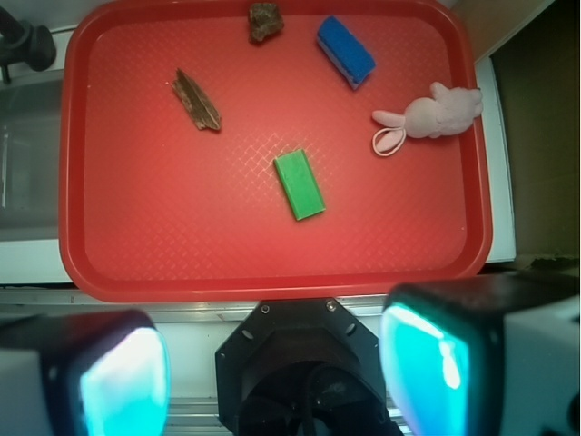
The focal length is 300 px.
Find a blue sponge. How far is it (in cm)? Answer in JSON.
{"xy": [345, 51], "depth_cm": 27.1}
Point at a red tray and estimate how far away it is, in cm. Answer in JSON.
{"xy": [182, 235], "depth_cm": 27.3}
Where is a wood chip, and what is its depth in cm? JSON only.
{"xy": [197, 100], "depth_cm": 27.5}
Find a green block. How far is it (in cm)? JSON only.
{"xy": [298, 184], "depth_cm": 26.7}
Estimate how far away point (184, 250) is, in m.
0.27
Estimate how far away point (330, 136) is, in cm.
28.1
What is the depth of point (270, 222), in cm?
27.5
